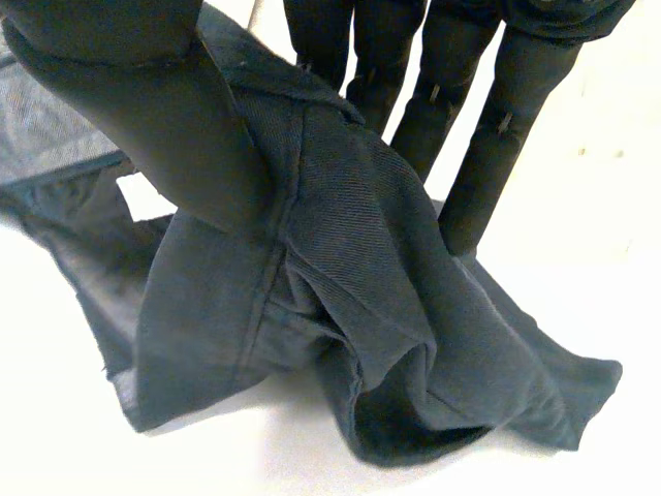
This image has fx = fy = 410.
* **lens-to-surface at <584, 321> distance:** 51.6 centimeters
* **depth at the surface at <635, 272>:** 50.1 centimeters
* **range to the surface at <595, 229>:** 52.0 centimeters
